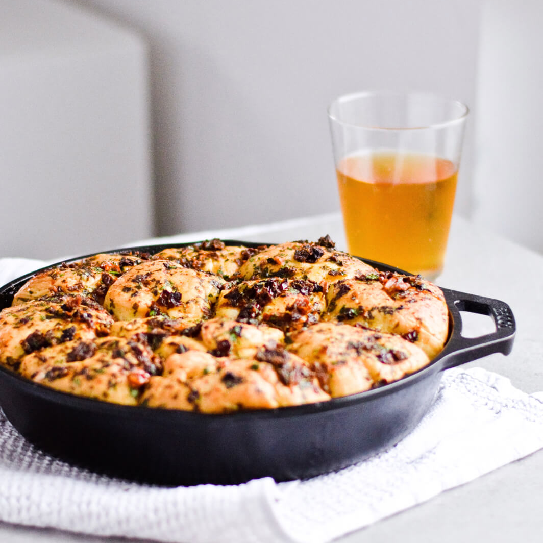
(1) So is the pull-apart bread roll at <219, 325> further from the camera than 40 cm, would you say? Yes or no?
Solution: Yes
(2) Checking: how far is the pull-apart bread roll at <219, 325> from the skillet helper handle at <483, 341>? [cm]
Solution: Roughly 12.9 cm
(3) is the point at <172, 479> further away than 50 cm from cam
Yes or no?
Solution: Yes
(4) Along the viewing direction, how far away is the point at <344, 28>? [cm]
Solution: Roughly 128.4 cm
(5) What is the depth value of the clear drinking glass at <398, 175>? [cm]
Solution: Roughly 94.6 cm
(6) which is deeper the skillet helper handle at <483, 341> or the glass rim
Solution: The glass rim
